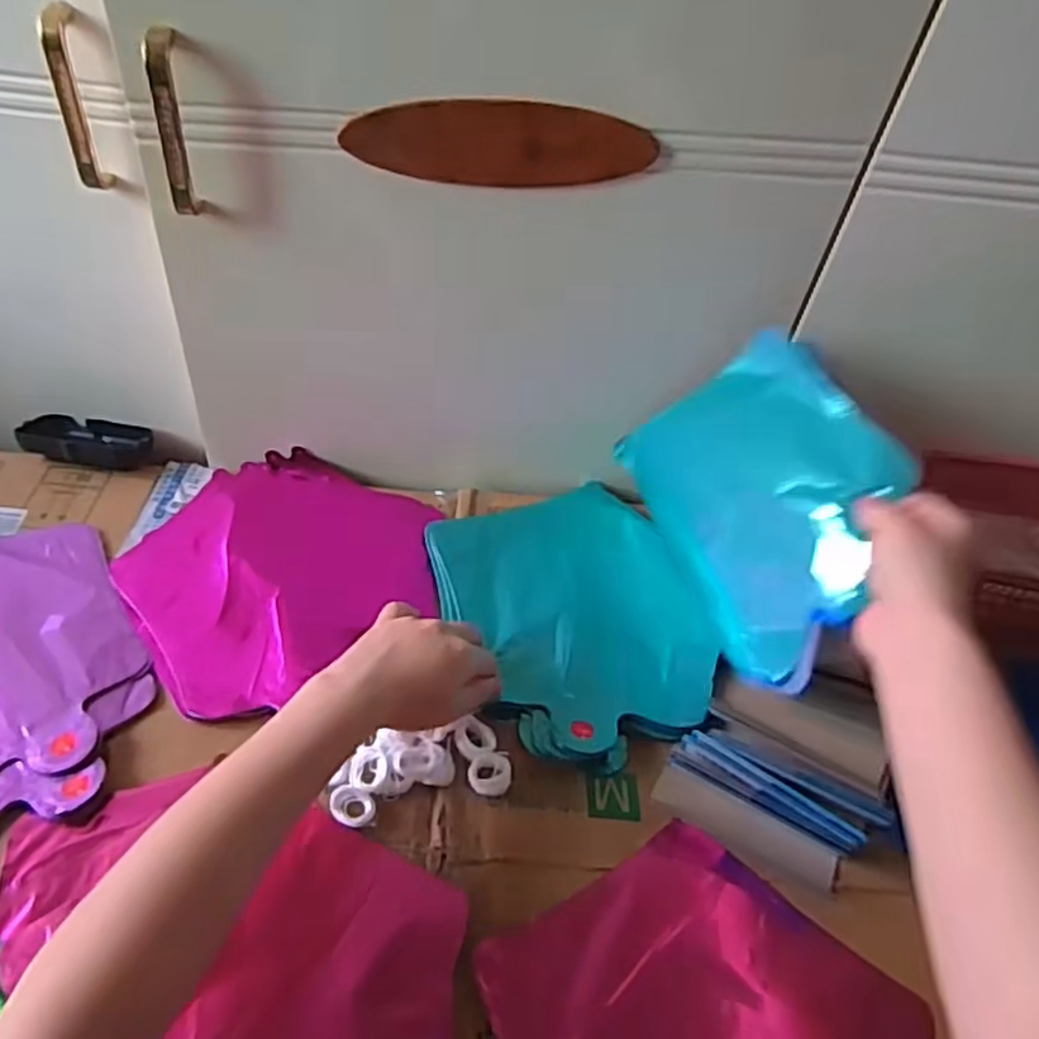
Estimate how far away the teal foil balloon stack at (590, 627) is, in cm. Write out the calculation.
Opposite edges: (456, 518), (613, 769)
True span ≈ 22.2 cm
Span in the image = √((613 − 456)² + (769 − 518)²) = 296 px
Focal length ≈ 800 px
Depth = focal length × true span ÷ span in the image = 800 × 22.2 ÷ 296 = 60.0 cm
